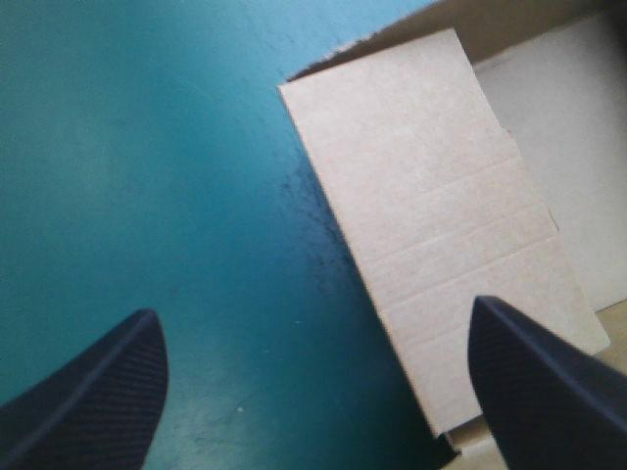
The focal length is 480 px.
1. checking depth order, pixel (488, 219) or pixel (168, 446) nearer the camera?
pixel (488, 219)
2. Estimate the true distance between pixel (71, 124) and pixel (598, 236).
38.3cm
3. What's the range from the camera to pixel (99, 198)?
36.7cm
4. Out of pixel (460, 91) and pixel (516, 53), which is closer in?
pixel (460, 91)
